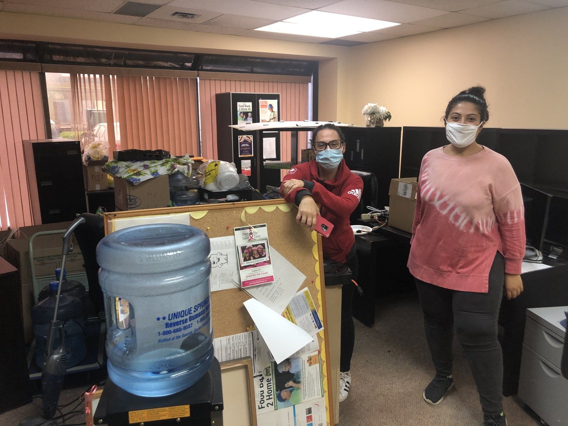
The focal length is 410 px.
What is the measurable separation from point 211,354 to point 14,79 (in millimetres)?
4452

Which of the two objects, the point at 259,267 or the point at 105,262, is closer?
the point at 105,262

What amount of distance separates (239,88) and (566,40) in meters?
3.75

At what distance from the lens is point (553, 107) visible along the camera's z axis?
12.3 feet

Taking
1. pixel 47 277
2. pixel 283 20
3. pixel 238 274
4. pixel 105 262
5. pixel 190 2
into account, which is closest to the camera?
pixel 105 262

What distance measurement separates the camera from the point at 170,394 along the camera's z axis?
1020mm

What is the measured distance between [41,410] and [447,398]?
2.15 metres

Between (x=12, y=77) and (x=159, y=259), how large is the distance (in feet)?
14.3

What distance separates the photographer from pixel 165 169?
2.70 meters

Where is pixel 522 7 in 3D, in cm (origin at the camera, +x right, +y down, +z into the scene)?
(211, -182, 365)

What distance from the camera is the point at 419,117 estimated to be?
16.5ft

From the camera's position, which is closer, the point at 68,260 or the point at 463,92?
the point at 463,92

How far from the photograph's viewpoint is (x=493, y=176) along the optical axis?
1744mm

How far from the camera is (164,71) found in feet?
16.7

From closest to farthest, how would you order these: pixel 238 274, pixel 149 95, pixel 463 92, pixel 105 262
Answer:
pixel 105 262
pixel 238 274
pixel 463 92
pixel 149 95

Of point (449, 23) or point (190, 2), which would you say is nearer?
point (190, 2)

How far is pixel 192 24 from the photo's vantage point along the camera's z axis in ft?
14.2

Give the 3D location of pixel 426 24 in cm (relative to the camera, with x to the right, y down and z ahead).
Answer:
(150, -199, 435)

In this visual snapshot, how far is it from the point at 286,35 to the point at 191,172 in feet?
8.21

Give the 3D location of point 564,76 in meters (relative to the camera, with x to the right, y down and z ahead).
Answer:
(2.47, -1.20, 3.64)

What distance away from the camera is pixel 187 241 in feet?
3.87

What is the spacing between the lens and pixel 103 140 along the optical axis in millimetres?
4809

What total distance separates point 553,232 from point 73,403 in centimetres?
283
